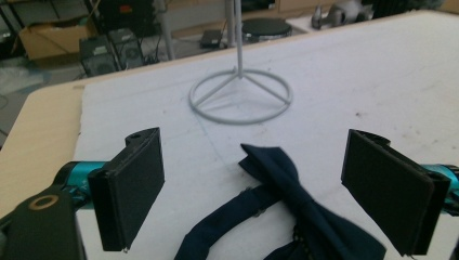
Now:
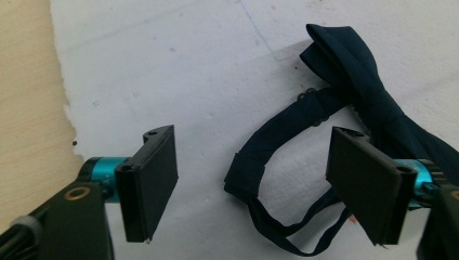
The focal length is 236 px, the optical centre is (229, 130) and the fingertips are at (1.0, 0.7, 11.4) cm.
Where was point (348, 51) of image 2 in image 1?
[274, 161]
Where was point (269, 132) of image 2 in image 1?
[215, 220]
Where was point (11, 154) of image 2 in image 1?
out of view
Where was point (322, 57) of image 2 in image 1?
[253, 164]
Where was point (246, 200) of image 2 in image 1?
out of view
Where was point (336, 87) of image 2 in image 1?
[265, 184]
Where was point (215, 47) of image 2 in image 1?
[185, 162]
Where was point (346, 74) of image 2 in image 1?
[269, 174]
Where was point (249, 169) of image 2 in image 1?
[195, 250]
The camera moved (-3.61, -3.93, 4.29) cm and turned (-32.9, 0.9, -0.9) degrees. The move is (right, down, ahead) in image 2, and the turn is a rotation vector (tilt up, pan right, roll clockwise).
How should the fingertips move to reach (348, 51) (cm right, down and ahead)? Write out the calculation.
Same point in image 1: (274, 161)
Lens distortion: small
With the camera's turn undone = (274, 161) rotated by (32.9, -0.9, 0.9) degrees = (275, 19)
Parallax in x = 275 - 348 = -73 px
Pixels from centre = 275 - 229 = 46 px
Depth = (focal length * move right - pixels from centre * move ahead) / parallax = (236 * (-3.61) - 46 * 4.29) / (-73) = (-851.96 - 197.34) / (-73) = -1049.3 / (-73) = 14.4 cm
Right of the camera = (x - centre x) * depth / focal length = (348 - 229) * 14.4 / 236 = 7.3 cm
Down from the camera = (y - centre y) * depth / focal length = (51 - 130) * 14.4 / 236 = -4.8 cm
From the fingertips = (right, down, depth) - fingertips = (7.3, -4.8, 14.4) - (1.0, 0.7, 11.4) = (6.3, -5.5, 3.0) cm
If I closed now, would that point be between the fingertips? no
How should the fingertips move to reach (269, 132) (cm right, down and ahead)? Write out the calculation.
Same point in image 1: (215, 220)
Lens distortion: small
With the camera's turn undone = (215, 220) rotated by (32.9, -0.9, 0.9) degrees = (212, 79)
Parallax in x = 212 - 269 = -57 px
Pixels from centre = 212 - 229 = -17 px
Depth = (focal length * move right - pixels from centre * move ahead) / parallax = (236 * (-3.61) - (-17) * 4.29) / (-57) = (-851.96 - (-72.93)) / (-57) = -779.03 / (-57) = 13.7 cm
Right of the camera = (x - centre x) * depth / focal length = (269 - 229) * 13.7 / 236 = 2.3 cm
Down from the camera = (y - centre y) * depth / focal length = (132 - 130) * 13.7 / 236 = 0.1 cm
From the fingertips = (right, down, depth) - fingertips = (2.3, 0.1, 13.7) - (1.0, 0.7, 11.4) = (1.3, -0.6, 2.3) cm
If I closed now, would that point be between the fingertips? no
